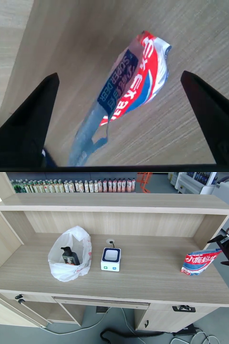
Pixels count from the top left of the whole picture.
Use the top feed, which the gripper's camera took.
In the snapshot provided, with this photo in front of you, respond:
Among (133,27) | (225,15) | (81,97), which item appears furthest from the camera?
(81,97)

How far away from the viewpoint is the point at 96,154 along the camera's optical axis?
34.4cm

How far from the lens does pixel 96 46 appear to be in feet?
0.992

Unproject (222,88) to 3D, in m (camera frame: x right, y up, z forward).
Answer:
(0.147, -0.003, 0.218)

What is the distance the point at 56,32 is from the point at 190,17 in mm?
276

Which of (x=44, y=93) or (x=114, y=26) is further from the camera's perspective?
(x=114, y=26)

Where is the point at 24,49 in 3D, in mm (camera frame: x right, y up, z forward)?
(-237, 95, 394)

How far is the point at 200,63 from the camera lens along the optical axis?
0.745ft

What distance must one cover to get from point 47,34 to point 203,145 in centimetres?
39.0

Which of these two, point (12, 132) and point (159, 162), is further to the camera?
point (159, 162)

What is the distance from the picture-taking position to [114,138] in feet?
1.027

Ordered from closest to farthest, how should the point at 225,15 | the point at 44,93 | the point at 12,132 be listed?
the point at 12,132, the point at 44,93, the point at 225,15

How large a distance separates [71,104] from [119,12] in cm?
22.5

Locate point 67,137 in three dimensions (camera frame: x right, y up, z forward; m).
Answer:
(-0.119, -0.129, 0.386)

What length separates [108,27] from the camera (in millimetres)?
283

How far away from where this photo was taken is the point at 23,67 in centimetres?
44.0

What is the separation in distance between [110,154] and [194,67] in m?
0.230

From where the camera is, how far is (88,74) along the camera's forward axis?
1.058 feet

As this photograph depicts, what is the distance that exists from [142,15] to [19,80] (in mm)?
416

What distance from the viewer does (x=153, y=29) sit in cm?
24.8

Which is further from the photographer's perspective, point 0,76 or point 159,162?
point 0,76

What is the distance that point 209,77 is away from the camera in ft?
0.734

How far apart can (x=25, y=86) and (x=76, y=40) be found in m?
0.251
